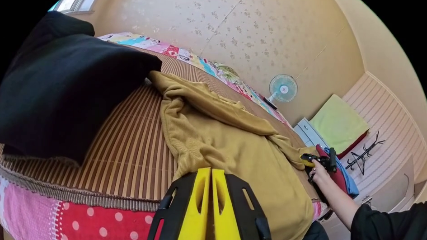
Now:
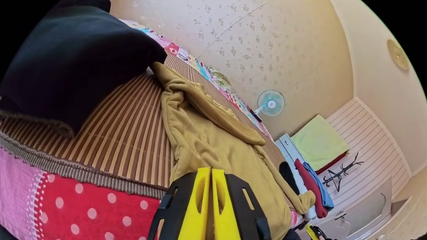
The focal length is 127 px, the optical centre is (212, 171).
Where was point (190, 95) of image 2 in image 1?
[189, 98]
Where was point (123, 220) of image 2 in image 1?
[130, 235]
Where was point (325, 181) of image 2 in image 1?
[349, 164]
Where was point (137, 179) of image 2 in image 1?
[140, 197]
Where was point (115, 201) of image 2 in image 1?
[122, 219]
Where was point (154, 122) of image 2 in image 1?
[155, 135]
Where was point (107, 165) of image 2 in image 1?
[112, 187]
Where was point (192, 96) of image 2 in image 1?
[192, 99]
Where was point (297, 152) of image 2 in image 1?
[317, 136]
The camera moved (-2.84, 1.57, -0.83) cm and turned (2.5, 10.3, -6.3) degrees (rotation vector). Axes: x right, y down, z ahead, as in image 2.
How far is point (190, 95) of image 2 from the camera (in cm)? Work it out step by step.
In image 1: (189, 98)
Lens distortion: too large to triangulate
Depth by eye ≈ 25.5 cm
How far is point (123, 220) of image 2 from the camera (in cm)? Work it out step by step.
In image 1: (130, 235)
Lens distortion: too large to triangulate
Depth by eye ≈ 9.7 cm
